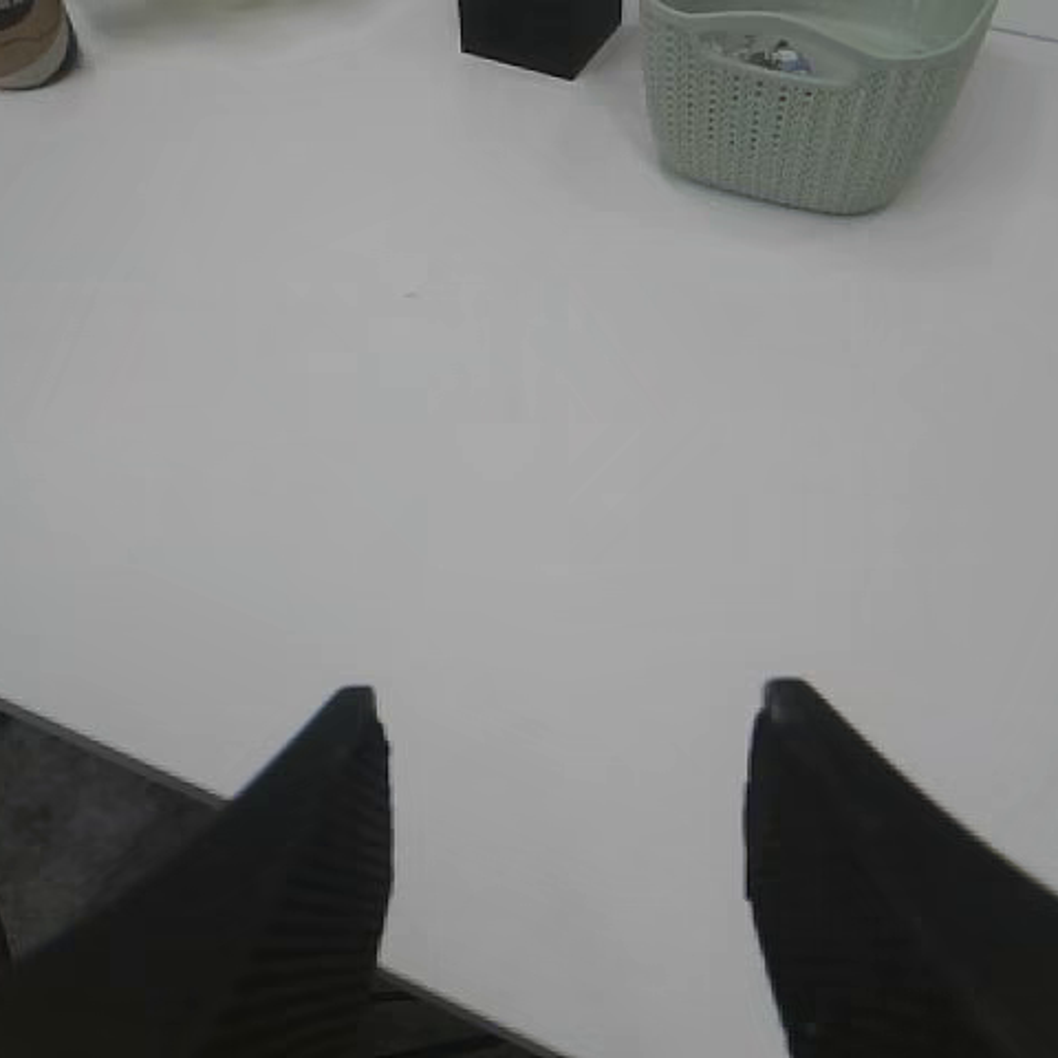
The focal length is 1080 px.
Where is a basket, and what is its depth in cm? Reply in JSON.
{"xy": [829, 137], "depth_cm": 48.3}
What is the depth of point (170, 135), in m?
0.57
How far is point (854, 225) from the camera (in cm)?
52.3
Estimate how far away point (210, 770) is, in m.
0.35
